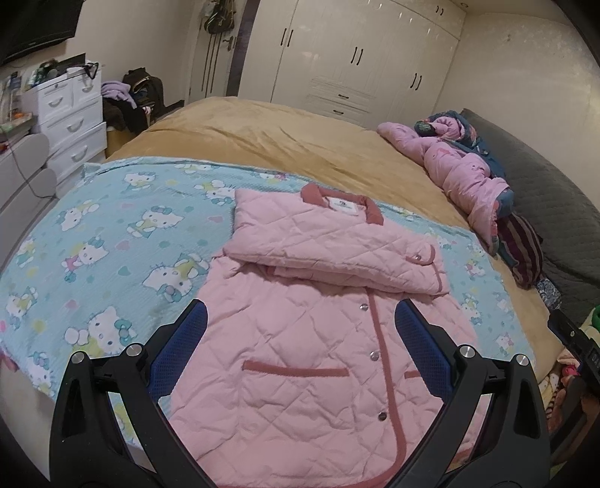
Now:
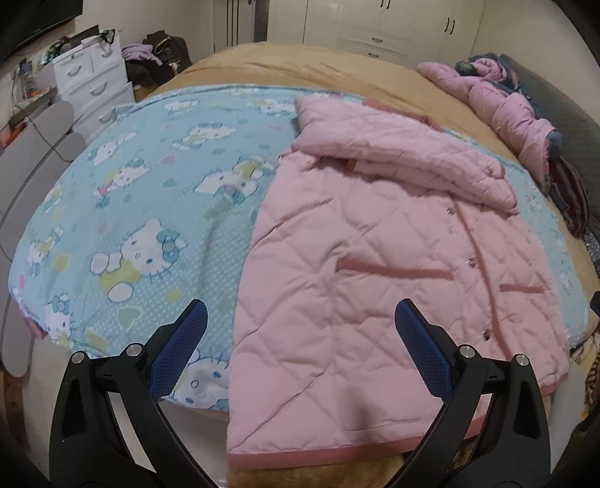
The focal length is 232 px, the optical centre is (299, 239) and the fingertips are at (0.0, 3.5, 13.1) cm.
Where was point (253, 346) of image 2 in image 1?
[182, 416]
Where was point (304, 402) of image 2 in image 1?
[215, 456]
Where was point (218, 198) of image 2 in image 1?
[160, 298]
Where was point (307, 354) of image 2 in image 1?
[218, 426]
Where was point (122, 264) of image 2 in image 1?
[89, 340]
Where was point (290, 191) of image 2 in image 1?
[213, 299]
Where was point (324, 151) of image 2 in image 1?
[248, 258]
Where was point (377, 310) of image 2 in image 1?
[271, 400]
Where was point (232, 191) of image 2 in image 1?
[171, 291]
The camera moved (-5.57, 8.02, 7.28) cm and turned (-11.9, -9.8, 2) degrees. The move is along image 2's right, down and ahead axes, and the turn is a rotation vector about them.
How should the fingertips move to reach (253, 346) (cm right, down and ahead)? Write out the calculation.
Same point in image 1: (182, 416)
Lens distortion: too large to triangulate
Estimated depth ≈ 16.6 cm
Right of the camera ≈ -3.7 cm
Down from the camera ≈ 8.4 cm
From the fingertips = (right, down, depth) − fingertips = (-3.7, 8.4, 16.6) − (0.0, 3.5, 13.1) = (-3.7, 4.9, 3.5) cm
Between the fingers? no
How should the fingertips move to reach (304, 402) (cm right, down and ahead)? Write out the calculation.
Same point in image 1: (215, 456)
Lens distortion: too large to triangulate
Estimated depth ≈ 13.8 cm
Right of the camera ≈ 0.3 cm
Down from the camera ≈ 11.9 cm
From the fingertips = (right, down, depth) − fingertips = (0.3, 11.9, 13.8) − (0.0, 3.5, 13.1) = (0.3, 8.4, 0.7) cm
Between the fingers? no
